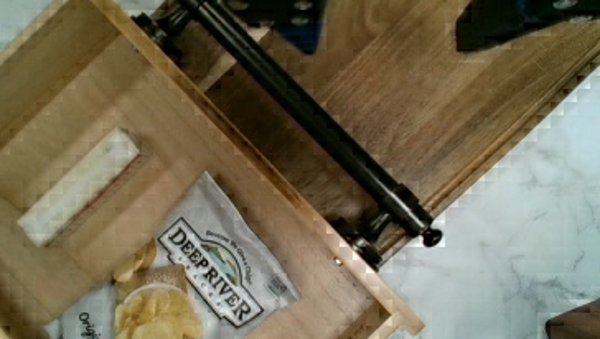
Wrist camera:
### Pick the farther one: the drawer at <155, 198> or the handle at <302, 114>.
the drawer

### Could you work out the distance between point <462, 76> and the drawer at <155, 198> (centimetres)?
approx. 28.7 centimetres

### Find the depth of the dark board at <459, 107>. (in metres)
approx. 0.444 metres

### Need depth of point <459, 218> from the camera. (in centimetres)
approx. 44.9 centimetres

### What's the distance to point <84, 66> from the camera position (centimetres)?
approx. 45.3 centimetres

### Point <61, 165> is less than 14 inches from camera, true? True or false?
false

